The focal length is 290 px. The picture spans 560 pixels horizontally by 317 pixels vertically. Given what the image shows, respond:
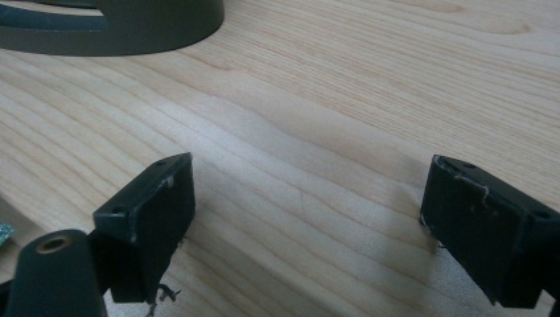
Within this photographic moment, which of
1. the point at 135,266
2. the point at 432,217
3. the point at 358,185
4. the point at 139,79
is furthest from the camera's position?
the point at 139,79

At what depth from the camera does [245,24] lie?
0.483ft

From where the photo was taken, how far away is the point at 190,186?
87 mm

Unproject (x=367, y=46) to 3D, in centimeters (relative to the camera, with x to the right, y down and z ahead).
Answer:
(4.3, -5.4, 14.0)

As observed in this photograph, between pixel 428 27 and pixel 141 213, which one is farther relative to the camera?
pixel 428 27

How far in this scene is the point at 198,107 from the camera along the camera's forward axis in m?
0.123

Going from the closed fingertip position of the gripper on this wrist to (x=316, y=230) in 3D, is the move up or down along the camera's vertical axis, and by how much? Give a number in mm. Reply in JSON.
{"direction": "down", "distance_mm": 18}

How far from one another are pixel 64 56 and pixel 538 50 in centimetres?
23.0

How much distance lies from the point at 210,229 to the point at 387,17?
0.137 m

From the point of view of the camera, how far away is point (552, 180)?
0.108m

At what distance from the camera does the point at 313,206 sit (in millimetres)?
102

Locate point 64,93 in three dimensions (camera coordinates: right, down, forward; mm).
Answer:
(-96, -29, 127)

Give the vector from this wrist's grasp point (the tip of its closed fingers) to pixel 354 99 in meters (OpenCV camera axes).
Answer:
(0.024, -0.032, 0.012)

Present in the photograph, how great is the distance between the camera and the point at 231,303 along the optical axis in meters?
0.088

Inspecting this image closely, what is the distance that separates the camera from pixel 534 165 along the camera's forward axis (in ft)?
0.362

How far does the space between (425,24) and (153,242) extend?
16.0 cm

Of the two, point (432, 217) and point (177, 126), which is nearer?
point (432, 217)

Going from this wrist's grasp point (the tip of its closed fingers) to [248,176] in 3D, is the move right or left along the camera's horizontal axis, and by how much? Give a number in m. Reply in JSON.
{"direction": "left", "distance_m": 0.020}

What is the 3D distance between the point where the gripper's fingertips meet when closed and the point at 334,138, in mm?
20

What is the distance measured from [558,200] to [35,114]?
209 millimetres

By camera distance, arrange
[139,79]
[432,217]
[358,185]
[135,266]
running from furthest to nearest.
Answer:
1. [139,79]
2. [358,185]
3. [432,217]
4. [135,266]

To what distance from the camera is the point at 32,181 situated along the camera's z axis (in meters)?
0.107

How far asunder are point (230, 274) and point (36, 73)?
130mm

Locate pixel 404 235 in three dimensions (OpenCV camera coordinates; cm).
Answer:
(4.3, 2.7, 9.8)

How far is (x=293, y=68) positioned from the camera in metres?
0.133

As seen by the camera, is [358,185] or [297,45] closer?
[358,185]
